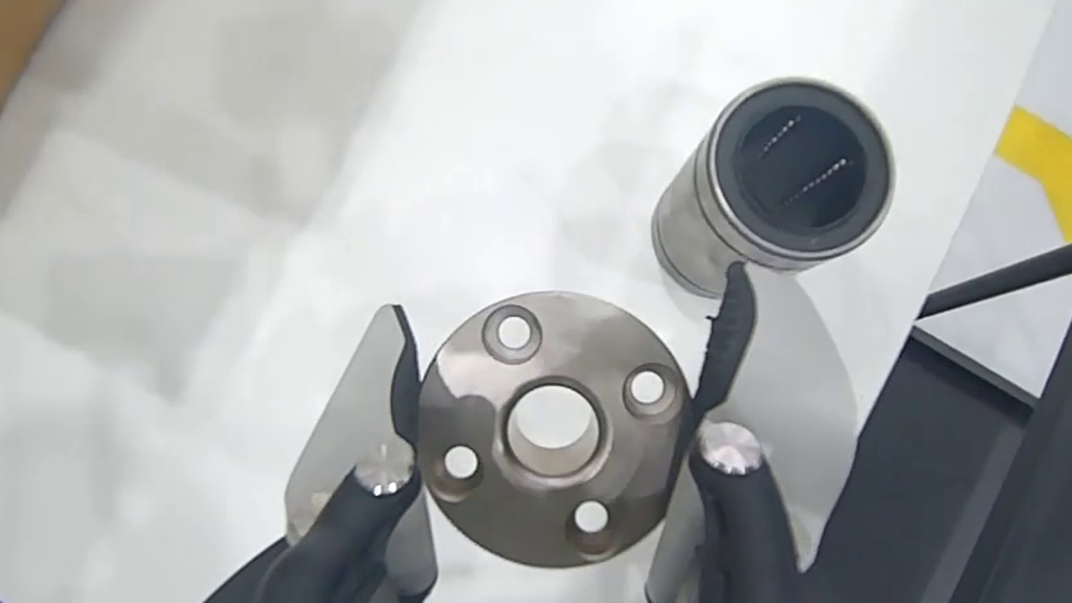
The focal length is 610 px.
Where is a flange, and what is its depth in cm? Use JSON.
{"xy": [478, 399], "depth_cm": 11.2}
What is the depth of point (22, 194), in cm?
23.6
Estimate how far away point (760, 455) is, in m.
0.09
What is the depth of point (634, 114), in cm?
23.9
